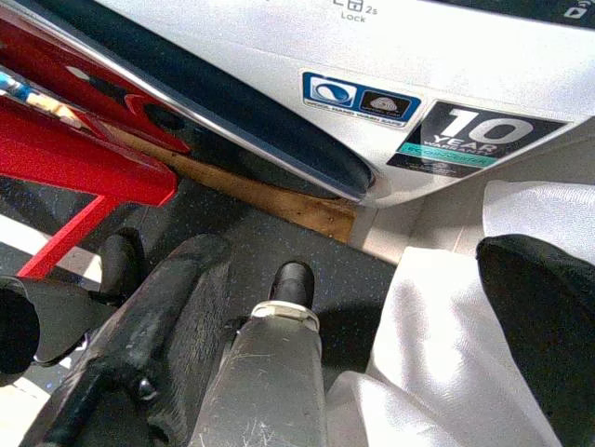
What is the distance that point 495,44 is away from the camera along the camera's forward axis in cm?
10.5

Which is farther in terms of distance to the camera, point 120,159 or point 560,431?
point 120,159

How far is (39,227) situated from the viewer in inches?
25.94

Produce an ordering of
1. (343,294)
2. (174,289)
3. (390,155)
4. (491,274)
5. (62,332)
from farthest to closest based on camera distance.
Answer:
(343,294) > (62,332) > (390,155) > (491,274) > (174,289)

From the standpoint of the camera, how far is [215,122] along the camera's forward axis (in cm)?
16.7

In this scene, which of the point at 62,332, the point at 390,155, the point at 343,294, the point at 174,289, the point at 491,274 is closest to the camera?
the point at 174,289

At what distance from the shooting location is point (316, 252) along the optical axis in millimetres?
642

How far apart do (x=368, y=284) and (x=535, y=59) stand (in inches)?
21.82

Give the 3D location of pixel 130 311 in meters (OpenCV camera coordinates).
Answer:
(-0.029, 0.016, 0.064)

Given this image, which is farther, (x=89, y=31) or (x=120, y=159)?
(x=120, y=159)

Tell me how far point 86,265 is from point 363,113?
652mm

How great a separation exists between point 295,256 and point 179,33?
0.517 m

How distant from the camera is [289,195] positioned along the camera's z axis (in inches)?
26.87

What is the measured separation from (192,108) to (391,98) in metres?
0.084

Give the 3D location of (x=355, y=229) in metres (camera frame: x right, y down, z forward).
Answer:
(0.105, 0.017, 0.698)

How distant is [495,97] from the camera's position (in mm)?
129

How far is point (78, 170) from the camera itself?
44.4 cm

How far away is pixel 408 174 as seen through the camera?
9.25 inches

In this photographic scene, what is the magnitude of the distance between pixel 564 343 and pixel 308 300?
0.547m

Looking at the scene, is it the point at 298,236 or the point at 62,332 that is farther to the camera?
the point at 298,236

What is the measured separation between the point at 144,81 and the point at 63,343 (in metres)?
0.403

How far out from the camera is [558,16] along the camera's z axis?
3.64 inches

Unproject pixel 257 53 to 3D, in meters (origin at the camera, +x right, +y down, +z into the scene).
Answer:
(-0.016, -0.063, 0.142)
